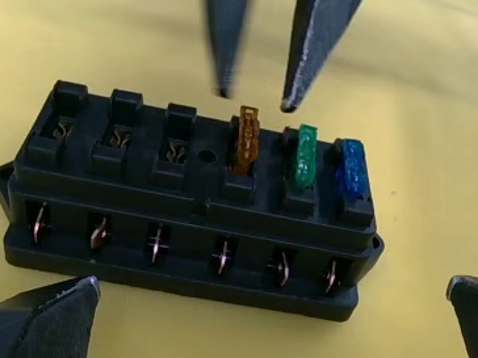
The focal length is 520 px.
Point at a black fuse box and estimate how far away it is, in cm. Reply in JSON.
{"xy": [122, 189], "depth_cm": 12.5}
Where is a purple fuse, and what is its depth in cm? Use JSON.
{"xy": [352, 163], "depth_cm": 14.0}
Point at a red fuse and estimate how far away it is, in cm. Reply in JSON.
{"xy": [247, 123], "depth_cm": 13.7}
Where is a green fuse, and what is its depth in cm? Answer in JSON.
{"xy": [306, 152], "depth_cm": 13.7}
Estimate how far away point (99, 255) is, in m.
0.134
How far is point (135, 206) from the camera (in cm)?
12.8
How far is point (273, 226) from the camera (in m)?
0.129
